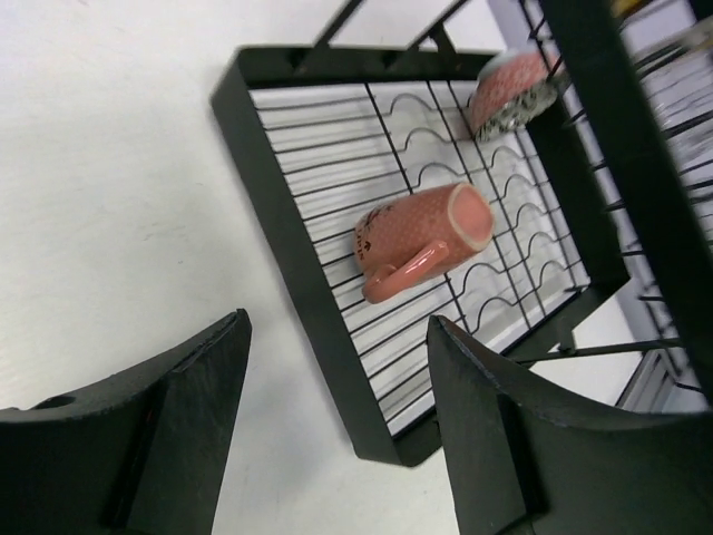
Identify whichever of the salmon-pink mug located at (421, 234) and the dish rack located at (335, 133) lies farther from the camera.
That's the dish rack.
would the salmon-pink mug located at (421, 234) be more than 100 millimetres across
No.
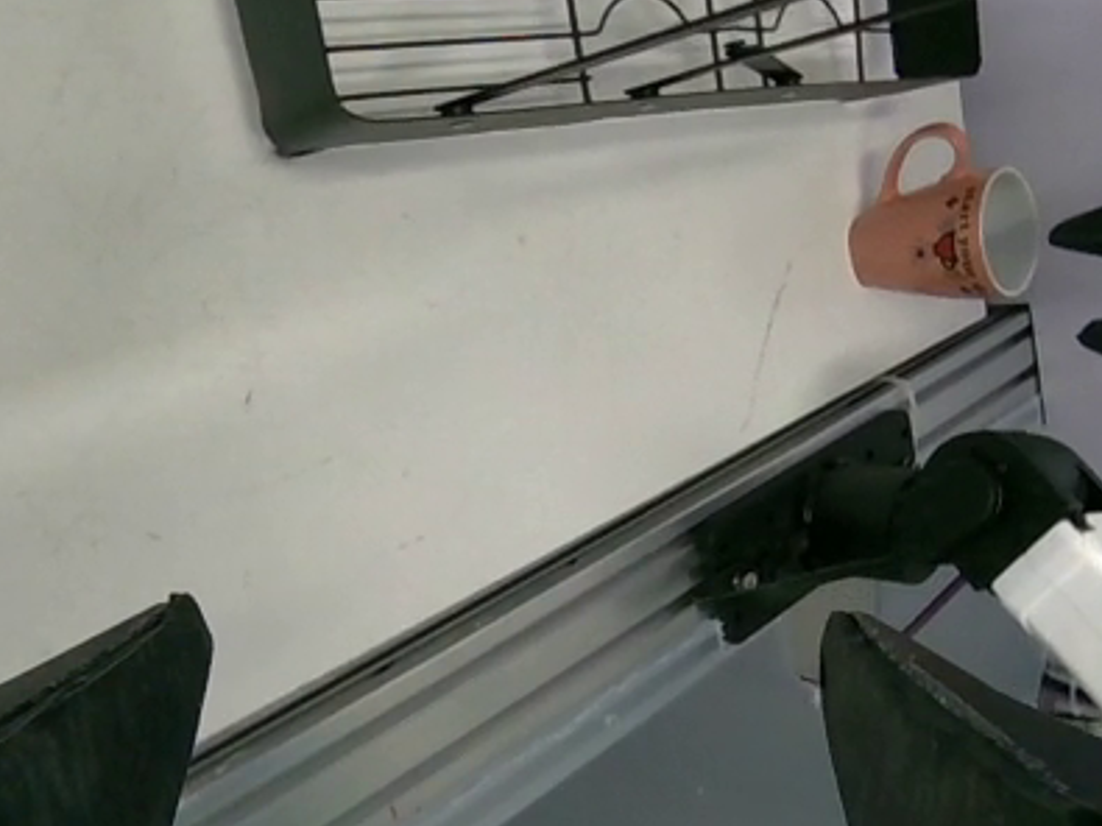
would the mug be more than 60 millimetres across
Yes.
